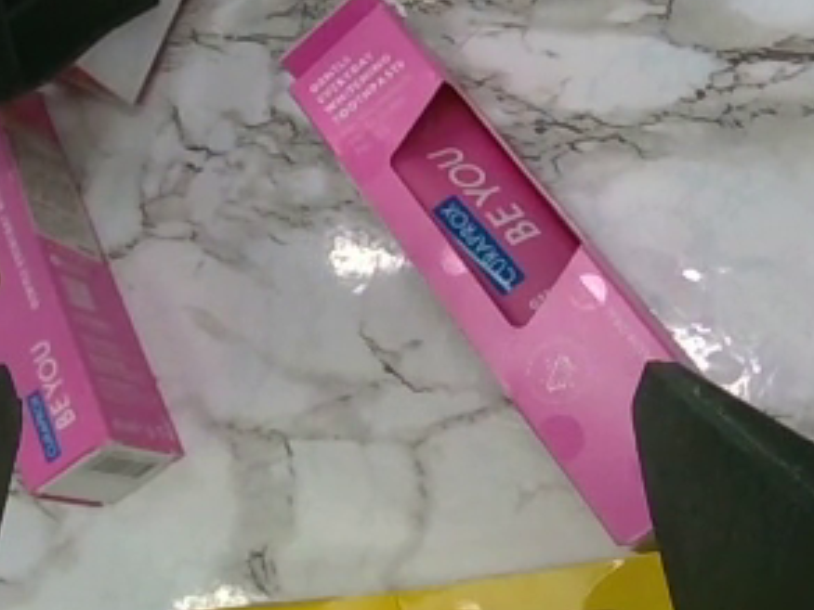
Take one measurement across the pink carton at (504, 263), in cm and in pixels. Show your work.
Physical size: about 3.8 cm
Opposite edges: (447, 305), (566, 219)
Size in pixels = sqrt((566 - 447)^2 + (305 - 219)^2) = 147 px
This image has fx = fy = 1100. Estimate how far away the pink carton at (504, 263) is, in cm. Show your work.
Distance from the camera = focal length * physical size / size in pixels = 1100 * 3.8 / 147 = 28.4 cm
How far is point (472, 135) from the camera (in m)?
0.30
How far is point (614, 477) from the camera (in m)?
0.24
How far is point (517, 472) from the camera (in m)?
0.29
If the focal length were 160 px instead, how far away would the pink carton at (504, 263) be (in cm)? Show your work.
Distance from the camera = focal length * physical size / size in pixels = 160 * 3.8 / 147 = 4.1 cm
